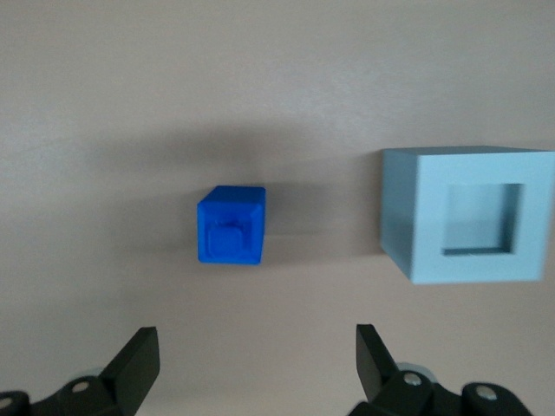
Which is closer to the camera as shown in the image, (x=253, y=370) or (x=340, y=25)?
(x=340, y=25)

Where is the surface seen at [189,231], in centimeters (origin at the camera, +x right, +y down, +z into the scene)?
(-8.4, 2.1, 30.4)

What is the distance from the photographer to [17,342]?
1.071 feet

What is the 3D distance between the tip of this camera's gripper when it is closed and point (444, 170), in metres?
0.152

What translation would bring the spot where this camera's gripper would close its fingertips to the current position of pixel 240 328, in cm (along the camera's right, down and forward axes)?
(-3.0, 6.4, 17.0)

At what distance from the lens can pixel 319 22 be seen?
0.267 meters

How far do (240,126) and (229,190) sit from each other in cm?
5.6

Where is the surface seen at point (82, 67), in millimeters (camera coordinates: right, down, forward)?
(-164, -117, 274)

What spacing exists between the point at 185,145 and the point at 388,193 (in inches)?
6.99

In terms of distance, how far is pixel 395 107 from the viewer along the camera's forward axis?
0.923 ft

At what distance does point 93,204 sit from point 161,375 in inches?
7.23

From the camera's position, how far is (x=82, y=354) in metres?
0.330

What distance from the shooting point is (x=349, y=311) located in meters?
0.321

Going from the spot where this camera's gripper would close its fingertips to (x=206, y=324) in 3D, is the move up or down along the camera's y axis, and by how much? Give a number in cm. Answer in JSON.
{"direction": "down", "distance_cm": 6.0}

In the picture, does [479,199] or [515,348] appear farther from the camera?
[515,348]

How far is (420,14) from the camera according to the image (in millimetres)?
266

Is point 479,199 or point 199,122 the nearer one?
point 479,199

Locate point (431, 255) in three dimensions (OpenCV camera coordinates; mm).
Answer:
(104, 32, 230)

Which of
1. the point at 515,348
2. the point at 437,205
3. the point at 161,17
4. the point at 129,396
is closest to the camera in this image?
the point at 129,396

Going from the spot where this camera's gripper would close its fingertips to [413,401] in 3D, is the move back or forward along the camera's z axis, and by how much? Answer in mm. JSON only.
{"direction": "back", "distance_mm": 70}

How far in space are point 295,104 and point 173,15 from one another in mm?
120

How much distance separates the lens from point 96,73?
0.901ft

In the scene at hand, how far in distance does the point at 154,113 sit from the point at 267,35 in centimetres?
11.3

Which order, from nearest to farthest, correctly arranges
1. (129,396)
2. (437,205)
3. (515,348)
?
(129,396), (437,205), (515,348)

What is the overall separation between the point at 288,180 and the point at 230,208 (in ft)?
0.276

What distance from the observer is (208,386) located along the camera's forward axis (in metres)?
0.338

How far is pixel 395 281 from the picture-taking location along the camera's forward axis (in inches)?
12.38
